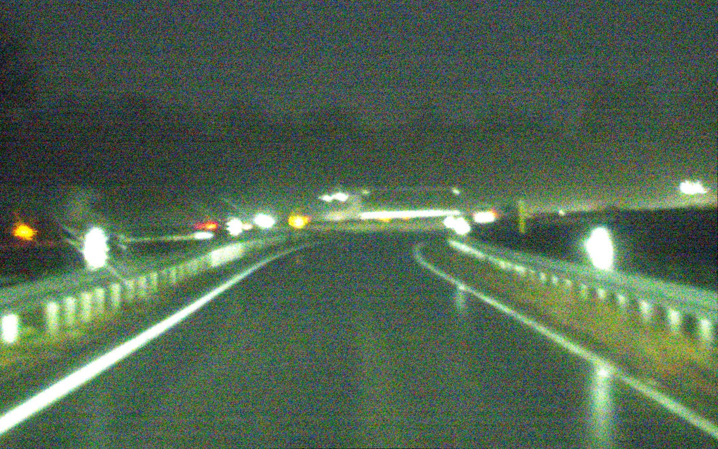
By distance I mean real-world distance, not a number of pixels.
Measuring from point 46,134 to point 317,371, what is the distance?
16867 mm

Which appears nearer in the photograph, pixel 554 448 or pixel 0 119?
pixel 554 448

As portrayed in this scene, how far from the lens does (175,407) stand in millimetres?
10387

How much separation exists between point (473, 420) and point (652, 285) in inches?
241

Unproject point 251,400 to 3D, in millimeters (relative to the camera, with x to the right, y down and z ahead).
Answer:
(-868, 1488, 10611)

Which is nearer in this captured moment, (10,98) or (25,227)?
(10,98)

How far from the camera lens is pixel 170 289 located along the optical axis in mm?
24022

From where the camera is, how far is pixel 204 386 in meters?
11.6

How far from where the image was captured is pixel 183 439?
351 inches

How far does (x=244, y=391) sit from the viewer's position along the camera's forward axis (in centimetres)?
1126

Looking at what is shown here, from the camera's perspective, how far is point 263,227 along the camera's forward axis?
42.4m

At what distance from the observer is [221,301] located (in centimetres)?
2285

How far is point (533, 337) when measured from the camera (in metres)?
15.7

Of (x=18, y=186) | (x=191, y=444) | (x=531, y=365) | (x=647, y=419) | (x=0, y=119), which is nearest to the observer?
(x=191, y=444)

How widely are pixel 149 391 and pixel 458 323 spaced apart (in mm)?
8468

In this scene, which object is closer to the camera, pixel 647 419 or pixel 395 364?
pixel 647 419

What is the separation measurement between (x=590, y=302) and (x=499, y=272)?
11619mm

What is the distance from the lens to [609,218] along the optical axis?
18.7 meters

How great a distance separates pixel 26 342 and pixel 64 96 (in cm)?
1528

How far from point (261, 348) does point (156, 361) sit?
1491 millimetres

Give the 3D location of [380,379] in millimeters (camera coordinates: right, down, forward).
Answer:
(221, 1498, 12119)

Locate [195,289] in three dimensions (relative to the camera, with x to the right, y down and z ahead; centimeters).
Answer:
(-327, 141, 2607)

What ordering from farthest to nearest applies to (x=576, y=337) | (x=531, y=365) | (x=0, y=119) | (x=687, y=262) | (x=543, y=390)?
(x=687, y=262)
(x=0, y=119)
(x=576, y=337)
(x=531, y=365)
(x=543, y=390)
